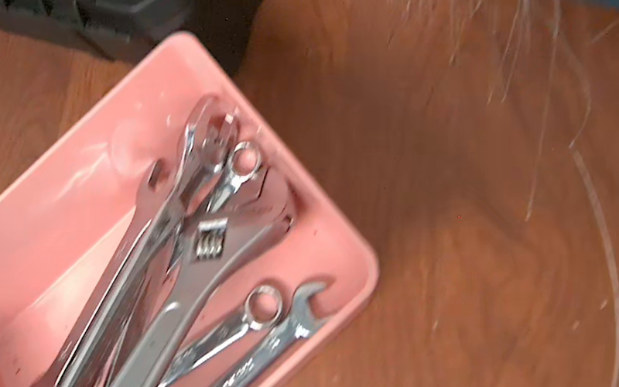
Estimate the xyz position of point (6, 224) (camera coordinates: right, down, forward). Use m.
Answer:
(-0.168, 0.015, 0.277)

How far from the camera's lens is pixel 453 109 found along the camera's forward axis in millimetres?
305

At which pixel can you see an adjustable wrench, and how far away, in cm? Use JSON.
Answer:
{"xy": [143, 368], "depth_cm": 25.1}

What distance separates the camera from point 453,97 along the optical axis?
306 millimetres

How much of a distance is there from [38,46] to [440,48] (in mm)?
306

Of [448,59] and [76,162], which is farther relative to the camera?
[448,59]

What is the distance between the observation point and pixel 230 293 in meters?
0.306

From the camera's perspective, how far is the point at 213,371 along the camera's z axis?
0.298m

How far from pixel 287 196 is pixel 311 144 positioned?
0.050 meters

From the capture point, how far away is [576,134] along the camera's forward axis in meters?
0.288

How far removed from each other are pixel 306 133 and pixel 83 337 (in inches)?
6.43

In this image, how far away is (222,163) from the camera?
281 millimetres

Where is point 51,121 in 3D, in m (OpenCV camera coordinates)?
(-0.193, -0.051, 0.371)

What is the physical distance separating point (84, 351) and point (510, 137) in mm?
248

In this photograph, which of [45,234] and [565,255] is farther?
[45,234]

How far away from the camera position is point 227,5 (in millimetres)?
294

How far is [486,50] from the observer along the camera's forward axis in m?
0.308

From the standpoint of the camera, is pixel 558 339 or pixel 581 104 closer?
pixel 558 339
